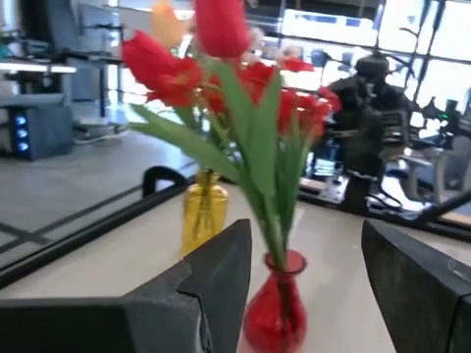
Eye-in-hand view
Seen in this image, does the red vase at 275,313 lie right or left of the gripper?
left
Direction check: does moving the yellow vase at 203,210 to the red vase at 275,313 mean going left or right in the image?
right
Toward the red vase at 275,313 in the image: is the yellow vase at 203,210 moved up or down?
down
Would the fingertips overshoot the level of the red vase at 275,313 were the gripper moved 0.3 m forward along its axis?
Yes.
